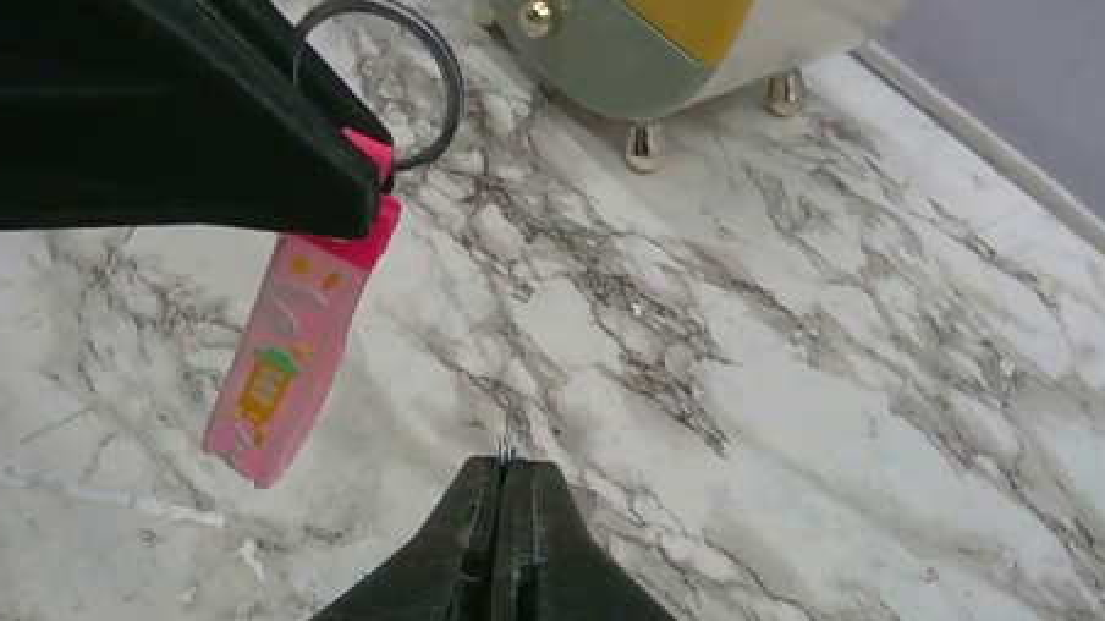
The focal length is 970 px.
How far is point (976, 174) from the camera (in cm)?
62.6
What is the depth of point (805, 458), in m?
0.450
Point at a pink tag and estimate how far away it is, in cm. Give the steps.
Position in the image: (316, 277)
Edge pixels: (251, 311), (344, 349)
Apparent span = √((344 - 251)² + (349 - 311)²) = 100 px
True span ≈ 1.9 cm
Depth = focal length · true span / apparent span = 970 · 1.9 / 100 = 18.4 cm
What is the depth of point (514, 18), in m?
0.565
